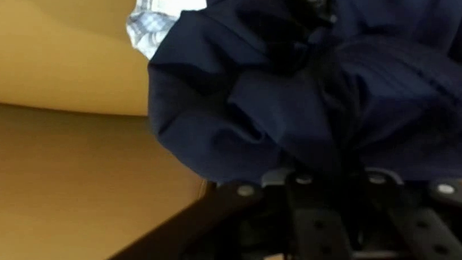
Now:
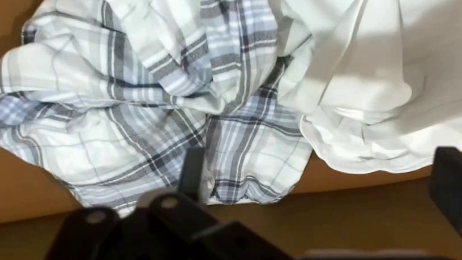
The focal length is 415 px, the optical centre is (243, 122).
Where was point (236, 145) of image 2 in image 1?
hidden
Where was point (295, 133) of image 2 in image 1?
hidden
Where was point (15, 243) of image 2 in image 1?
[133, 137]
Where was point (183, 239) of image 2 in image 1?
on the gripper
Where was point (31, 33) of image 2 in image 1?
out of view
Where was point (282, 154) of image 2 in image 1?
hidden
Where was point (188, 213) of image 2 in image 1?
on the gripper
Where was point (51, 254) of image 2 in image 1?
on the gripper
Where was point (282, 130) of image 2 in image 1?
hidden
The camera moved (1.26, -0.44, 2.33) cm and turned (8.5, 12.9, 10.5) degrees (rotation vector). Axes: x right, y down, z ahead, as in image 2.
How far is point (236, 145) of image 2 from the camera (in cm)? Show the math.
Match in image 1: hidden, so can't triangulate
Depth ~ 49.0 cm
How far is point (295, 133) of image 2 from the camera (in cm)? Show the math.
Match in image 1: hidden, so can't triangulate
Depth ~ 47.0 cm
